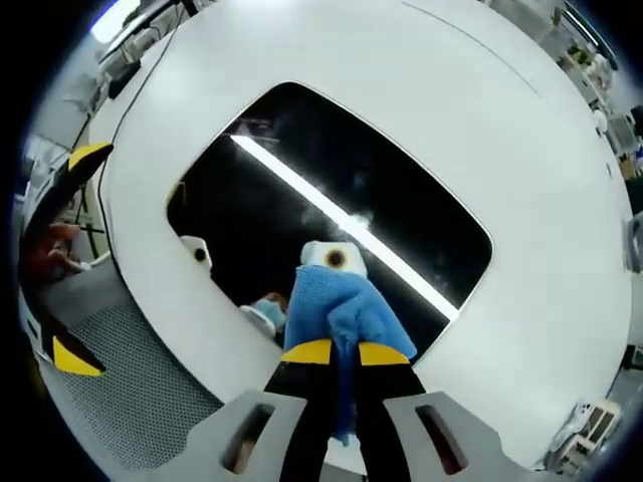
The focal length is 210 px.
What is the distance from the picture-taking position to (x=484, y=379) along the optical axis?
13.0 centimetres

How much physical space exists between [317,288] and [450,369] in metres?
0.127

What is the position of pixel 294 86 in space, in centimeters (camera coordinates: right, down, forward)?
(-3.4, -13.7, 14.2)

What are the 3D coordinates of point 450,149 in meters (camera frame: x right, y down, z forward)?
(0.095, -0.080, 0.143)

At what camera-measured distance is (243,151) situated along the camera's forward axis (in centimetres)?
13.8

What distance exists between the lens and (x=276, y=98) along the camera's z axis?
0.463 feet

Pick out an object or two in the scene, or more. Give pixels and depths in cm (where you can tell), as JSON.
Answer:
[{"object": "dark rectangular mirror", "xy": [333, 190]}, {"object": "grey mesh chair", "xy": [131, 371]}, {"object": "blue cleaning cloth", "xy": [336, 305], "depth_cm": 11.1}, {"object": "white table", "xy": [522, 152]}]

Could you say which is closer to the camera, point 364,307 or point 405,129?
point 364,307

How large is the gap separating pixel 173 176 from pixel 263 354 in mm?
169

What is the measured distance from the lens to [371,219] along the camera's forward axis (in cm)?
13.3

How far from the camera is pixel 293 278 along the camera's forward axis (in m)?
0.131

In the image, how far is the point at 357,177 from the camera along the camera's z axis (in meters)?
0.135

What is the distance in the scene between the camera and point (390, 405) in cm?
5.3

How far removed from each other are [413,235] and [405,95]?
12.8 centimetres

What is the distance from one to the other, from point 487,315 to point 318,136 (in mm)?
192

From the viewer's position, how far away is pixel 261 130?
0.456 ft

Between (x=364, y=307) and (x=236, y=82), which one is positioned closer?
(x=364, y=307)
